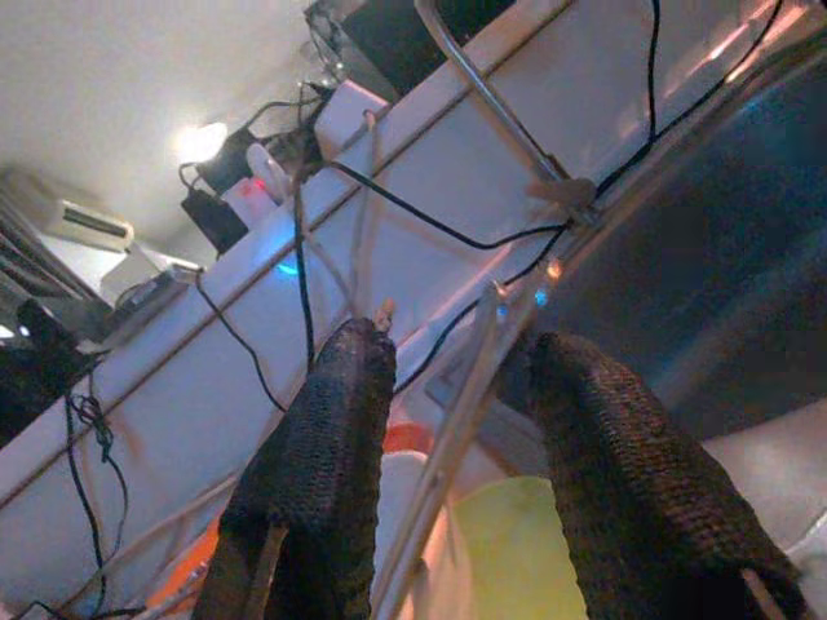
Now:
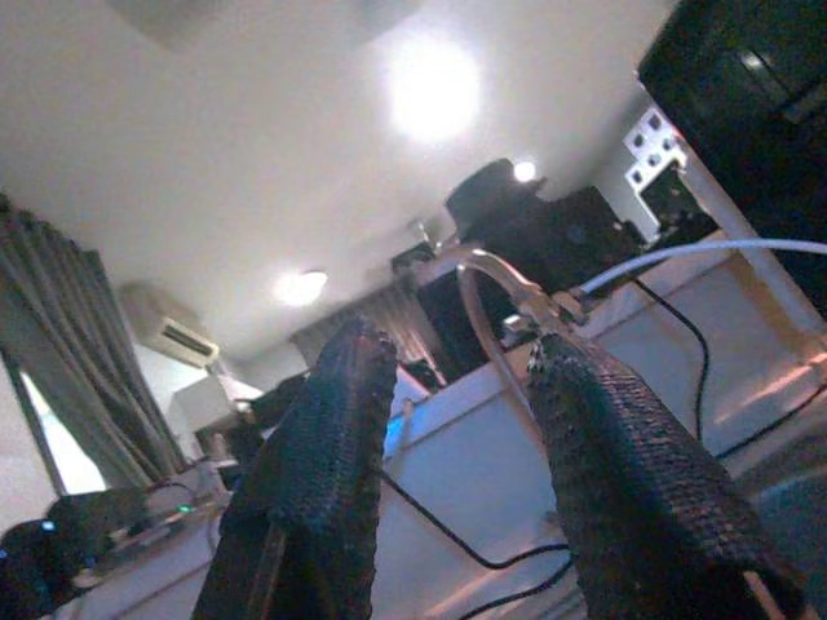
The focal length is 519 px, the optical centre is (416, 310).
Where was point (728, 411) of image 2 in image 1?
[676, 81]
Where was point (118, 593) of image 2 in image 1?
[126, 364]
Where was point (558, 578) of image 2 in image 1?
[545, 255]
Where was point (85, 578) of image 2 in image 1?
[89, 347]
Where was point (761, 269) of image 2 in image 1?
out of view
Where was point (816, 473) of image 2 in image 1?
[765, 91]
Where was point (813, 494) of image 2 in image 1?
[763, 110]
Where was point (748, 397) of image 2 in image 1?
[693, 66]
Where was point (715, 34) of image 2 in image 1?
out of view
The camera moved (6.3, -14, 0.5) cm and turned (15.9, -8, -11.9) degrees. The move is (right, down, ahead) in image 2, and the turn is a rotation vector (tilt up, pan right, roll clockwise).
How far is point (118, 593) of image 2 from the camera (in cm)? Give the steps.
In image 1: (126, 364)
Lens distortion: small
Corrected for the turn = (126, 364) rotated by (-15.9, 8, 11.9) degrees = (183, 453)
Parallax in y = 453 - 593 = -140 px
Pixels from centre = 453 - 310 = 143 px
Depth = (focal length * move down - pixels from centre * move ahead) / parallax = (519 * (-14) - 143 * 0.5) / (-140) = (-7266 - 71.5) / (-140) = -7337.5 / (-140) = 52.4 cm
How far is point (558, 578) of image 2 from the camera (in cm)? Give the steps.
In image 1: (545, 255)
Lens distortion: small
Corrected for the turn = (545, 255) rotated by (-15.9, 8, 11.9) degrees = (622, 438)
Parallax in y = 438 - 578 = -140 px
Pixels from centre = 438 - 310 = 128 px
Depth = (focal length * move down - pixels from centre * move ahead) / parallax = (519 * (-14) - 128 * 0.5) / (-140) = (-7266 - 64) / (-140) = -7330 / (-140) = 52.4 cm
